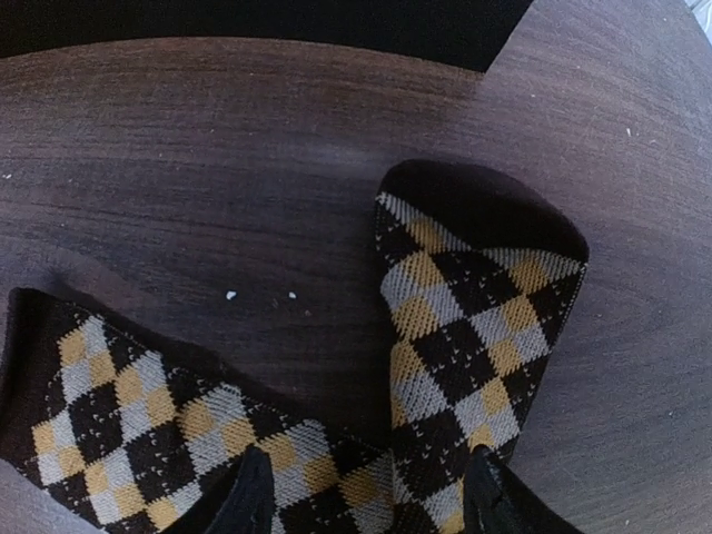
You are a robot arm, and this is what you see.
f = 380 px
camera-nearest of the surface at (264, 156) and the surface at (186, 396) ... the surface at (186, 396)
direct distance the surface at (267, 220)–the surface at (186, 396) ... 6.8 centimeters
true distance the surface at (264, 156) to the surface at (266, 225) ... 2.9 centimeters
sensor-to-surface at (266, 225) distance ... 13.3 centimeters
